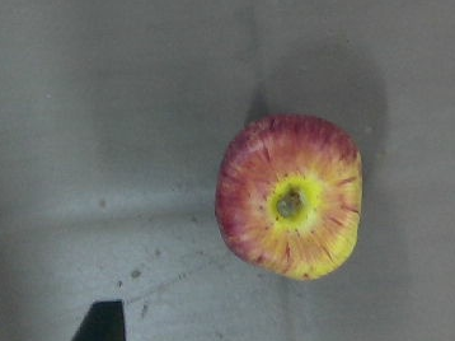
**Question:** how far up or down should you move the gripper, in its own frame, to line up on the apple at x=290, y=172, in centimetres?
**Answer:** up: 2.3

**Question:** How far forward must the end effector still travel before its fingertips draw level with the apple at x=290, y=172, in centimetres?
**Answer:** 7.4

